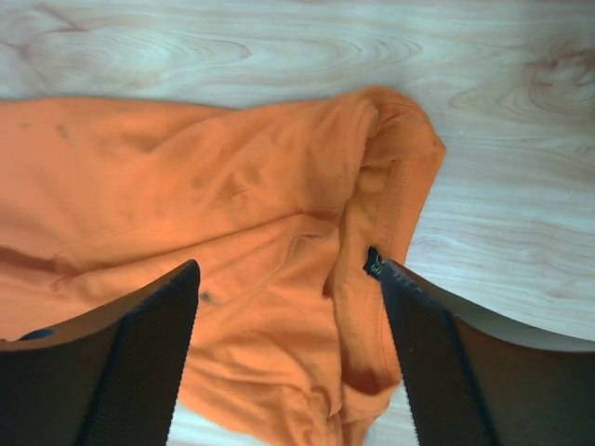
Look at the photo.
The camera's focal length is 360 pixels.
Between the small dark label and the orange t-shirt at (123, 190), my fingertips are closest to the small dark label.
